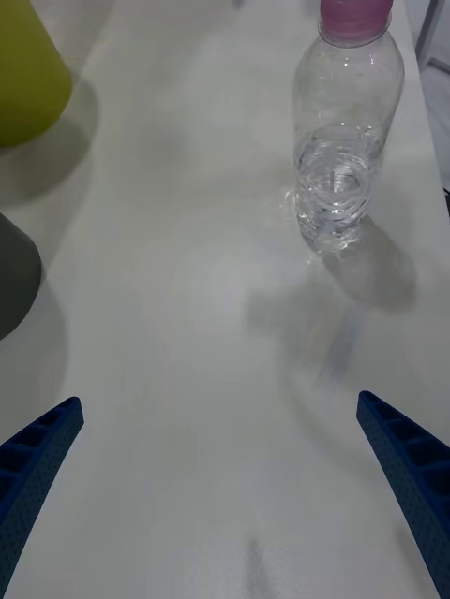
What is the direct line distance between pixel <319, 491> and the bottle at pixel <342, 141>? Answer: 10.4 inches
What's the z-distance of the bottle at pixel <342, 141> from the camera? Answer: 8.9 inches
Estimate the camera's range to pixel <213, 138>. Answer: 16.7 inches
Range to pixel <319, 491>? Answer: 11.7 inches
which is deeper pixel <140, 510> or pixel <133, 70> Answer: Pixel <133, 70>
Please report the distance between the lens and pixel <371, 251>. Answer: 13.7 inches
